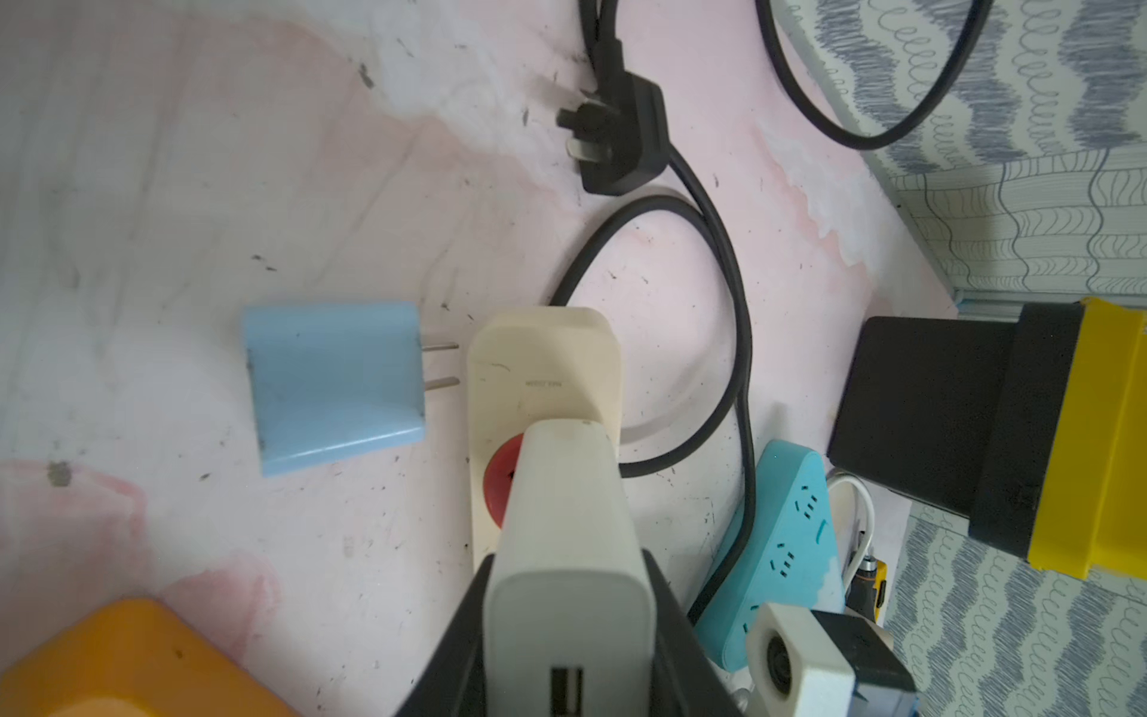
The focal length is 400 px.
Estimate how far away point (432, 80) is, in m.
0.13
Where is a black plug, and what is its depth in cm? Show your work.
Pixel: (619, 143)
Opposite edges: (573, 135), (661, 95)
Size in pixels = sqrt((661 - 573)^2 + (135 - 95)^2) = 97 px
Physical size ≈ 3.4 cm
Distance from the camera = focal length * physical size / size in pixels = 400 * 3.4 / 97 = 14.0 cm
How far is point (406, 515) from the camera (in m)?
0.15
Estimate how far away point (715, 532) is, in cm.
27.6
